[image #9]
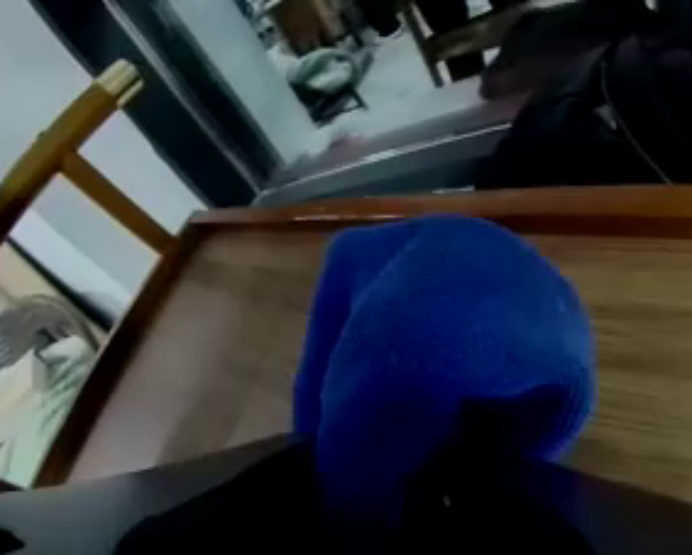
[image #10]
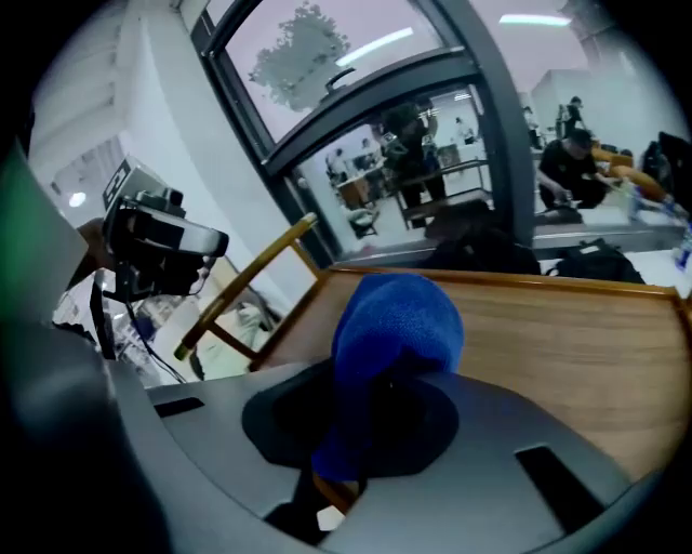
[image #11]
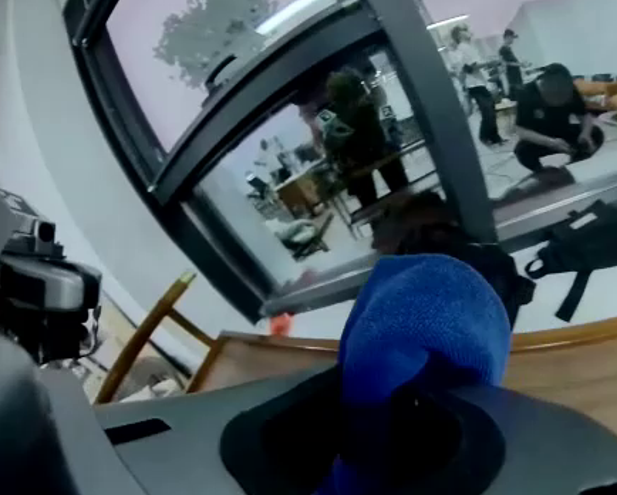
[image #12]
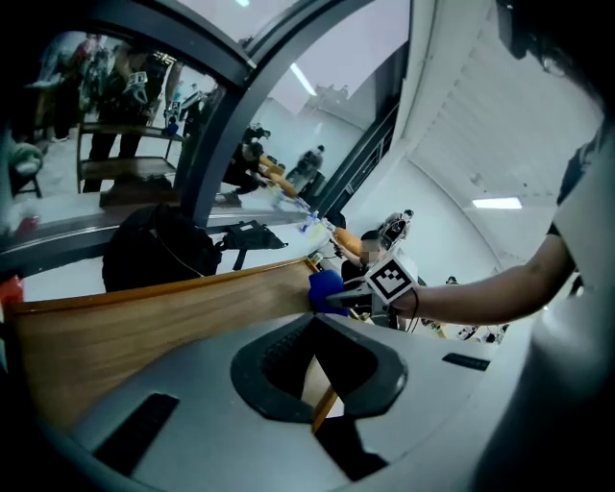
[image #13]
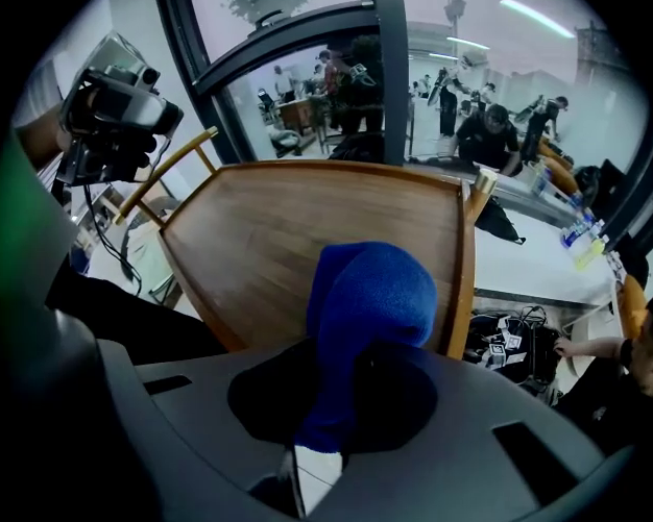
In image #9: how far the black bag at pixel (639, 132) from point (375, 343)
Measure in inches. Somewhere around 16.2 inches.
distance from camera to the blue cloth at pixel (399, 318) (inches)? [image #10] It's roughly 3.2 inches from the lens.
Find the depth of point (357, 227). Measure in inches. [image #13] Roughly 6.8 inches from the viewpoint.
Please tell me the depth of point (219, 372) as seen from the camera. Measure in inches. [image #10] About 21.0 inches.
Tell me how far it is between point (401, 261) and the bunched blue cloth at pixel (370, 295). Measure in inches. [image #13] Straight line: 1.1 inches.
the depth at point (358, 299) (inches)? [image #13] It's about 3.1 inches away.
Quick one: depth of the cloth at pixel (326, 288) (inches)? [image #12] I'd estimate 12.8 inches.
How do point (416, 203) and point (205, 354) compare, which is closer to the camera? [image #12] I'd say point (205, 354).
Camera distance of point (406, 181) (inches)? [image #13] That's 7.6 inches.
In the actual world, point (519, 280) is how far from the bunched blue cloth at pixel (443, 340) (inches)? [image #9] Somewhere around 1.0 inches.
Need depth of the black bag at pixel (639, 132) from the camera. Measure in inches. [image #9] About 12.1 inches.
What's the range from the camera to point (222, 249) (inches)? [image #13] Roughly 8.4 inches.
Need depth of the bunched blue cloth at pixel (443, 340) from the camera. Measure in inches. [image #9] 3.1 inches from the camera.
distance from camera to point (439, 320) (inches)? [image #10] 3.1 inches, roughly.
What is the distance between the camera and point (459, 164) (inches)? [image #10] The depth is 18.6 inches.
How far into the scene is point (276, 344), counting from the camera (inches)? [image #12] About 2.6 inches from the camera.
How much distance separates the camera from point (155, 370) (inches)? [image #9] Somewhere near 8.5 inches.
